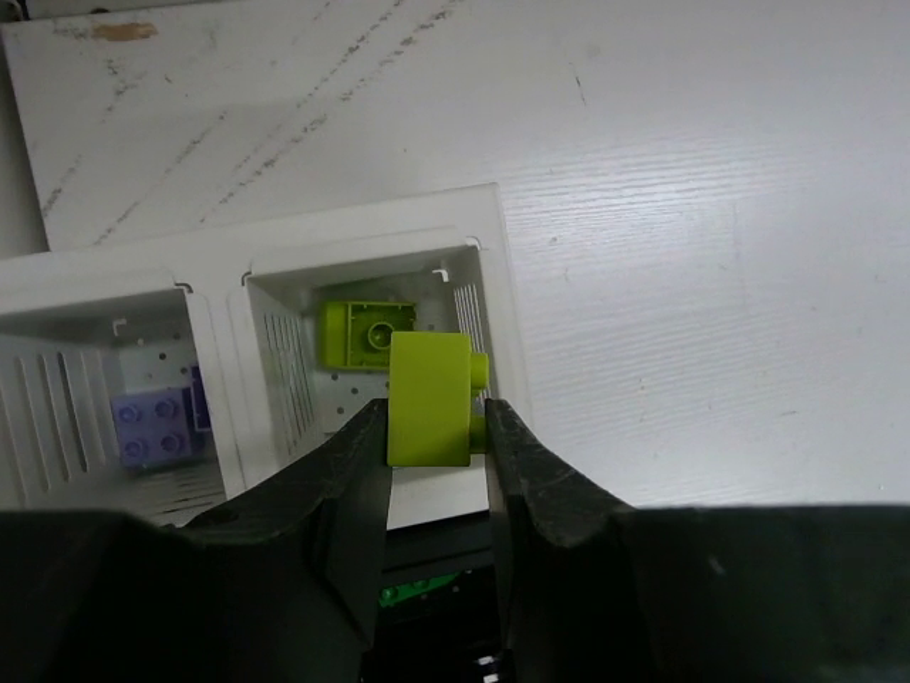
Not the length, the width: how wide is the yellow-green lego seen at (437, 373) (cm)?

I'd say 1.9 cm.

How long is the yellow-green lego seen at (437, 373) in reality (cm)?

It measures roughly 3.1 cm.

For the log: distance between the sorted green lego seen at (356, 327) and the yellow-green lego seen at (437, 373) (cm)?

About 13.9 cm apart.

Which object, the sorted green lego seen at (356, 327) or the yellow-green lego seen at (437, 373), has more distance to the camera?

It's the sorted green lego.

